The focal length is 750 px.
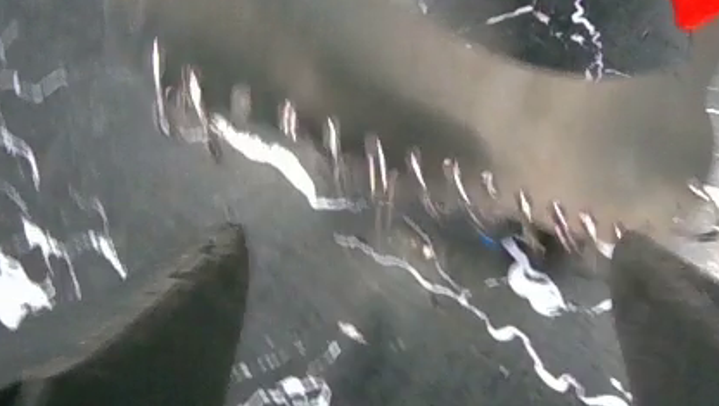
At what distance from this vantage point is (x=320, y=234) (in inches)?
10.36

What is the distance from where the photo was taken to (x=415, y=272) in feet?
0.838

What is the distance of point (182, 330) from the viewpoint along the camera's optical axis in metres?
0.115

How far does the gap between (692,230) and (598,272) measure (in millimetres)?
34

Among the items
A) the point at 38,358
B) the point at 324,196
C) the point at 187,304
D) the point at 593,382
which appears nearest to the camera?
the point at 38,358

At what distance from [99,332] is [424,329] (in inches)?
6.62

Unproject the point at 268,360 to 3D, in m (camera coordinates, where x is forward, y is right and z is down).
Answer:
(0.261, -0.030, 0.053)

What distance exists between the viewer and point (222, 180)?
0.272 meters

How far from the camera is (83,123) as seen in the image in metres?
0.285

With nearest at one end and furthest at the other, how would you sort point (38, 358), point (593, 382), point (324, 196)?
1. point (38, 358)
2. point (593, 382)
3. point (324, 196)

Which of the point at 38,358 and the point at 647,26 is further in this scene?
the point at 647,26

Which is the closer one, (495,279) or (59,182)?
(495,279)

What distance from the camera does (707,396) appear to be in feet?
0.304

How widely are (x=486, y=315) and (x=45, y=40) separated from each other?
194 mm

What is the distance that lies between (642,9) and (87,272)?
21.7 cm

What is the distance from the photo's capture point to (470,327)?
9.82 inches

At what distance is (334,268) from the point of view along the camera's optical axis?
261 millimetres

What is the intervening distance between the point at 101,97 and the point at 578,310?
0.188 m

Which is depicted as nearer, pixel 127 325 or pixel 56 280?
pixel 127 325

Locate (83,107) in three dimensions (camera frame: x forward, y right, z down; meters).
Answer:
(0.286, -0.101, -0.036)

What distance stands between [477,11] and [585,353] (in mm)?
124

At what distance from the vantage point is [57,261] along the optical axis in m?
0.279

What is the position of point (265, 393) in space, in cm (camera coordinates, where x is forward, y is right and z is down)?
(25.9, -3.1, 6.3)
